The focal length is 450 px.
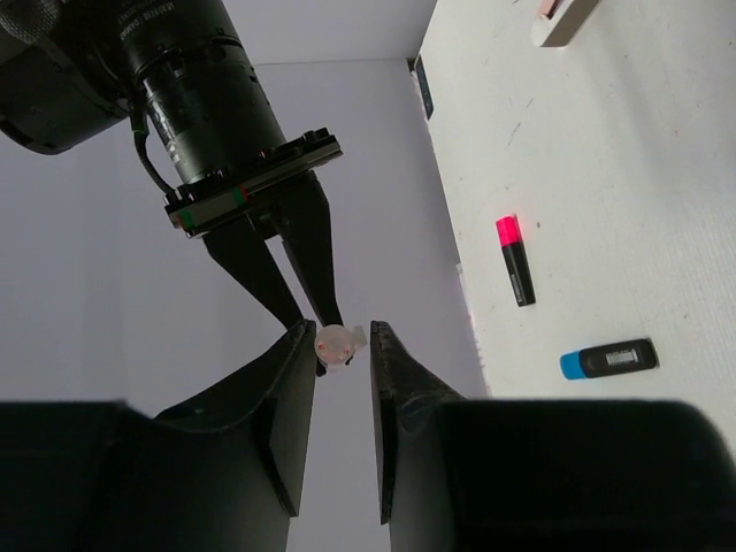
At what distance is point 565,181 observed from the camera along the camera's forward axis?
428 millimetres

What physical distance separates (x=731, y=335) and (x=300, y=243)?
28.5cm

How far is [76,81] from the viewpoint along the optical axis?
0.213 m

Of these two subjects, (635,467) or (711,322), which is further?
(711,322)

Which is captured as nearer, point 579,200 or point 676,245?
point 676,245

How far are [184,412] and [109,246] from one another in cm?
69.2

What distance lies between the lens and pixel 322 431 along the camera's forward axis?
2.086 feet

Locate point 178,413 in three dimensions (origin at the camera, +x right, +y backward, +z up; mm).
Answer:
(-30, -74, -22)

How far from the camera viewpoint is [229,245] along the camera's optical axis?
7.53 inches

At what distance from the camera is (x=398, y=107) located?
0.805m

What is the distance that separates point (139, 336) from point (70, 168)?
293 millimetres

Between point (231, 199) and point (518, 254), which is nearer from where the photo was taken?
point (231, 199)

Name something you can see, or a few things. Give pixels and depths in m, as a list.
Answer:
- pink-ended marker [514,260]: 0.516 m

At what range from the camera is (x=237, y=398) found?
8.2 centimetres

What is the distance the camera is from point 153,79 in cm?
20.4

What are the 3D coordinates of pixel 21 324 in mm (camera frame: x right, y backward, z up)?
(-474, -625, -62)

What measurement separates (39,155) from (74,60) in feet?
2.021

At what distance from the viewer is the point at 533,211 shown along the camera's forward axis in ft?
1.598
